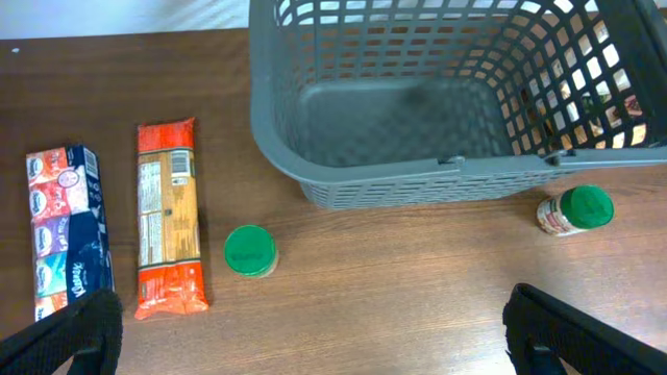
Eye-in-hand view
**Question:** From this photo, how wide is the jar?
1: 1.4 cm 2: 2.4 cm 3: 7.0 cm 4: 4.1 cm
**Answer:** 3

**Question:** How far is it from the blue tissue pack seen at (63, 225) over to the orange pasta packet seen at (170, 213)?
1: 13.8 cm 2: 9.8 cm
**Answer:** 1

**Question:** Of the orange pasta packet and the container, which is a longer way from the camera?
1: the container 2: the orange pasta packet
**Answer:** 2

